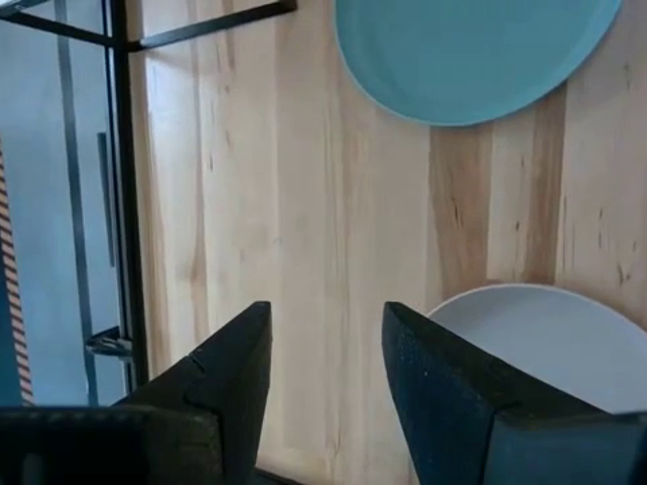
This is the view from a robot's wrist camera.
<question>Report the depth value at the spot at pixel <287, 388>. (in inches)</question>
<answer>16.5 inches</answer>
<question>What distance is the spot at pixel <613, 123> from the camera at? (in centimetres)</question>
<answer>28.9 centimetres</answer>
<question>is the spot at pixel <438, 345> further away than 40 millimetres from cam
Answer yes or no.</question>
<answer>Yes</answer>
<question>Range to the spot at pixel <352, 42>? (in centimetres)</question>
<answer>34.2 centimetres</answer>
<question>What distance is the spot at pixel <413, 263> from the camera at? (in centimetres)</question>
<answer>35.4 centimetres</answer>
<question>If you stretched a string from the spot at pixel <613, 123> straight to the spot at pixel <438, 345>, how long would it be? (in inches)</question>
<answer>11.0 inches</answer>
